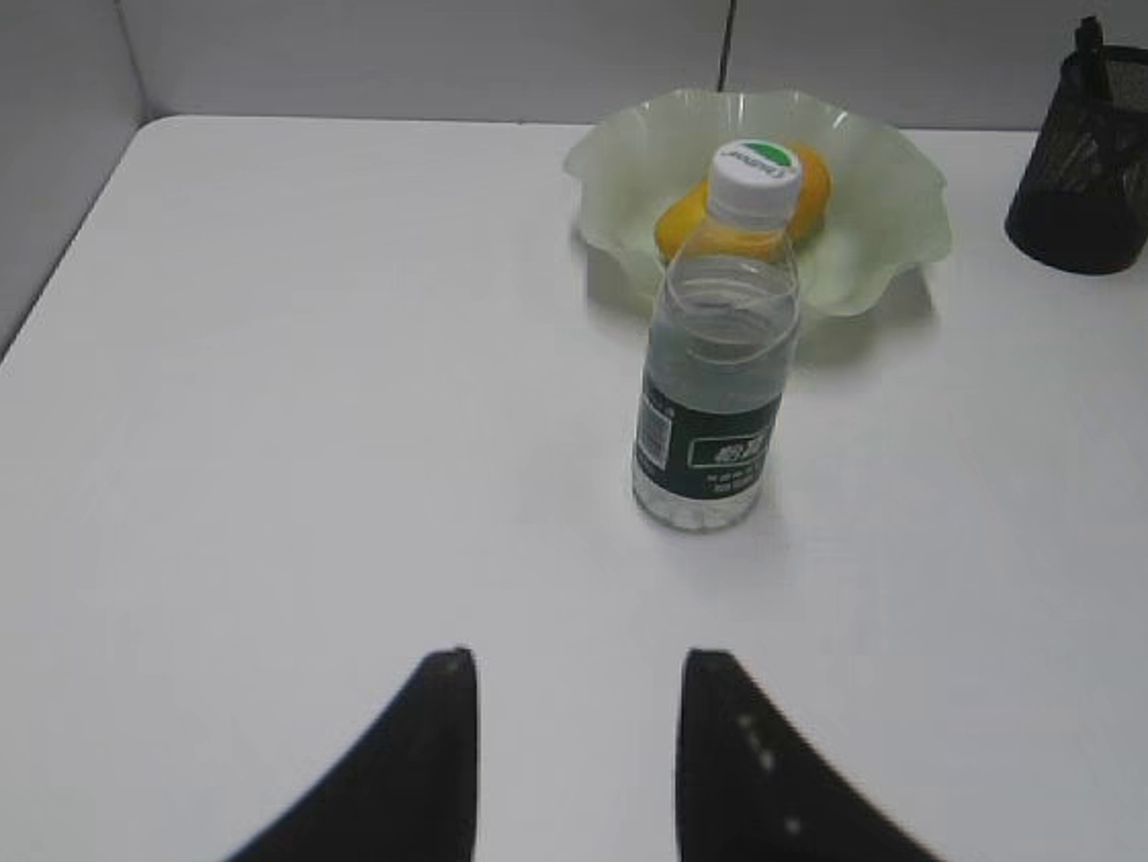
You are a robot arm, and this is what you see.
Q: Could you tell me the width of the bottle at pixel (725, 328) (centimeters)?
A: 5.4 centimeters.
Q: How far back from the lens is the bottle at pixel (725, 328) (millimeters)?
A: 373 millimeters.
